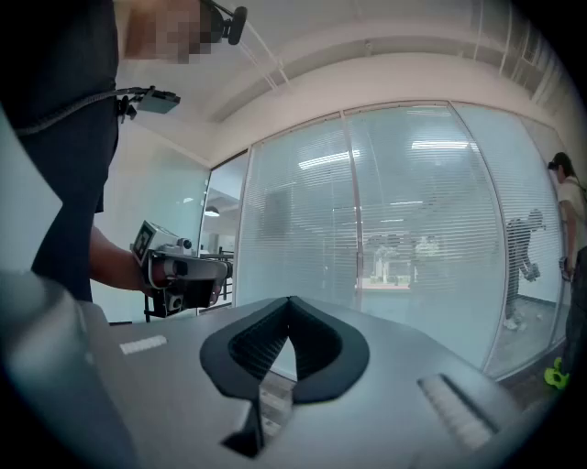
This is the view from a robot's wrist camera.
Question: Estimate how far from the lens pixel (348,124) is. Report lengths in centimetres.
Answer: 99.1 centimetres.

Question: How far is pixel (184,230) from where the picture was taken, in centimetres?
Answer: 159.1 centimetres.

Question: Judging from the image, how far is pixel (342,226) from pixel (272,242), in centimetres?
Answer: 56.4 centimetres.

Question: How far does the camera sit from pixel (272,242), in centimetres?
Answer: 112.9 centimetres.

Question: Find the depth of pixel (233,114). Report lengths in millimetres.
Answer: 2124 millimetres.

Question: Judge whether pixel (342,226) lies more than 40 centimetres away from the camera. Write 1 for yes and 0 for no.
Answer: 1

